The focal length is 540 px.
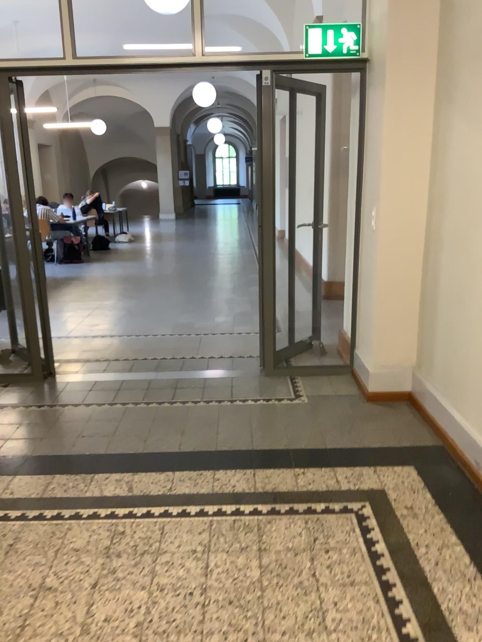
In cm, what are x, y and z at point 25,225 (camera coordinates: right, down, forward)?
(-156, -64, 391)

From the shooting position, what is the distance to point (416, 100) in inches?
122

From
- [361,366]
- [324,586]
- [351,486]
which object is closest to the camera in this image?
[324,586]

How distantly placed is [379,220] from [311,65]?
1111 mm

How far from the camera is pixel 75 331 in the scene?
16.2 ft

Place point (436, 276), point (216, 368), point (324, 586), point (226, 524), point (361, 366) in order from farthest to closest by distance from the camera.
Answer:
point (216, 368) → point (361, 366) → point (436, 276) → point (226, 524) → point (324, 586)

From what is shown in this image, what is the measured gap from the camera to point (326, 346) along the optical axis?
450cm

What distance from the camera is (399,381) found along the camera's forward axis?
352 centimetres

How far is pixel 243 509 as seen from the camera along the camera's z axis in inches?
94.3

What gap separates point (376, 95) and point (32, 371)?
3121mm

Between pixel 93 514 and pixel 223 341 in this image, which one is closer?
pixel 93 514

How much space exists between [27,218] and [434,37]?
2899 mm

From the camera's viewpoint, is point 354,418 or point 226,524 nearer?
point 226,524

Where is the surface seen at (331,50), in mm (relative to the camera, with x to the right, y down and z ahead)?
(587, -1696, 3451)

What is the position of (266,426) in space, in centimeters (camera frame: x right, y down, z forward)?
(15, 66, 318)

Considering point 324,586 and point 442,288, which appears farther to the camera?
point 442,288

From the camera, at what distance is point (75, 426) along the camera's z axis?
10.6 ft

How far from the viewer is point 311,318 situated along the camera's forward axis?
4.09 metres

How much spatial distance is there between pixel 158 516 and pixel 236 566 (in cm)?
46

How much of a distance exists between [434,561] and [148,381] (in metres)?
2.38

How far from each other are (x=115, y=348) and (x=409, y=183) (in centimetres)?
270

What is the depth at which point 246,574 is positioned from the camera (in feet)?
6.57

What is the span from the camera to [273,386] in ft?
12.4
